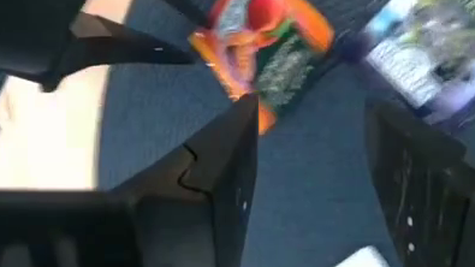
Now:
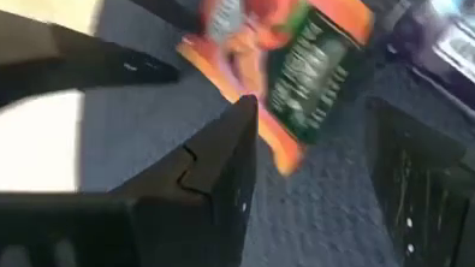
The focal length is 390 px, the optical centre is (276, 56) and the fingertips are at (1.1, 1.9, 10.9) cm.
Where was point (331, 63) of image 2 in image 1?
[303, 60]
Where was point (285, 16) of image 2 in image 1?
[274, 24]
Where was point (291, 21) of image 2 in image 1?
[277, 28]
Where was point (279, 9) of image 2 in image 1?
[270, 18]
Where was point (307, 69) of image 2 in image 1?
[286, 64]
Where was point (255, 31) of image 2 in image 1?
[250, 33]
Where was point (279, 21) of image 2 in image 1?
[269, 27]
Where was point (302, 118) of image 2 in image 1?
[277, 97]
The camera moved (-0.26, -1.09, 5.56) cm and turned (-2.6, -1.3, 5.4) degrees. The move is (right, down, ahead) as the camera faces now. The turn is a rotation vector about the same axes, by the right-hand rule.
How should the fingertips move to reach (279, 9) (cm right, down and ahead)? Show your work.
Same point in image 1: (270, 18)
Lens distortion: small
With the camera's turn undone = (270, 18) rotated by (2.6, 1.3, -5.4) degrees = (274, 0)
Disparity in y = 0 - 9 = -9 px, too small to triangulate
Depth ≈ 13.7 cm
Right of the camera = (x - centre x) · depth / focal length = (279 - 276) · 13.7 / 390 = 0.1 cm
Down from the camera = (y - centre y) · depth / focal length = (9 - 56) · 13.7 / 390 = -1.7 cm
From the fingertips = (right, down, depth) - fingertips = (0.1, -1.7, 13.7) - (1.1, 1.9, 10.9) = (-1.0, -3.6, 2.8) cm
Between the fingers? no
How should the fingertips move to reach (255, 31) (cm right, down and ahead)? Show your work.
Same point in image 1: (250, 33)
Lens distortion: small
With the camera's turn undone = (250, 33) rotated by (2.6, 1.3, -5.4) degrees = (256, 17)
Disparity in y = 17 - 31 = -14 px
Pixels from centre = 17 - 56 = -39 px
Depth = (focal length · move down - pixels from centre · move ahead) / disparity = (390 · (-1.09) - (-39) · 5.56) / (-14) = (-425.1 - (-216.84)) / (-14) = -208.26 / (-14) = 14.9 cm
Right of the camera = (x - centre x) · depth / focal length = (255 - 276) · 14.9 / 390 = -0.8 cm
Down from the camera = (y - centre y) · depth / focal length = (31 - 56) · 14.9 / 390 = -1.0 cm
From the fingertips = (right, down, depth) - fingertips = (-0.8, -1.0, 14.9) - (1.1, 1.9, 10.9) = (-1.9, -2.9, 4.0) cm
Between the fingers? no
